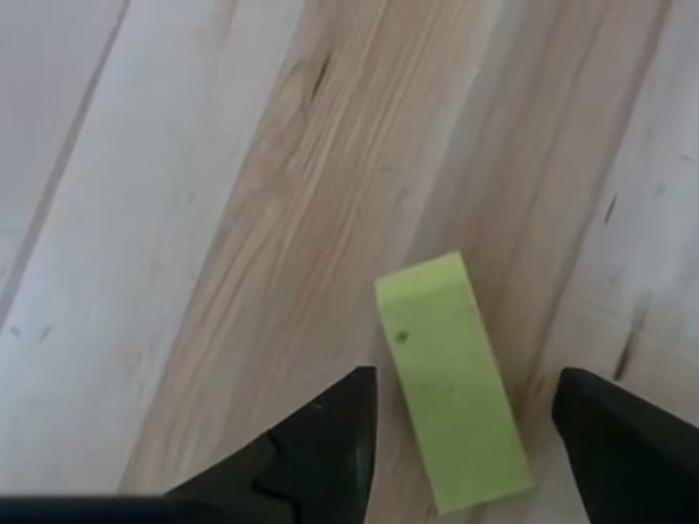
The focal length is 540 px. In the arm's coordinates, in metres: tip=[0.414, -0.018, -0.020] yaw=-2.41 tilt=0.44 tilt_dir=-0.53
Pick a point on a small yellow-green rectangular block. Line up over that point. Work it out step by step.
Small yellow-green rectangular block: at (454, 404)
Going straight down, the gripper lands at: (472, 389)
Gap right in the image: about -0.003 m
Gap up in the image: about -0.002 m
Image right, in the arm's axes = (cos(yaw), sin(yaw)) = (cos(-2.41), sin(-2.41)) = (-0.744, -0.668)
Image up, in the arm's axes = (-sin(yaw), cos(yaw)) = (0.668, -0.744)
Move = gap right * image right + gap up * image up = -0.003 * (-0.744, -0.668) + (-0.002) * (0.668, -0.744) = (0.001, 0.003) m
Target = tip + move = (0.414, -0.018) + (0.001, 0.003) = (0.415, -0.015) m
Length of the move = sqrt(0.001^2 + 0.003^2) = 0.003 m
Lined up before moving (within 0.02 m)? 0.003 < 0.02, so yes
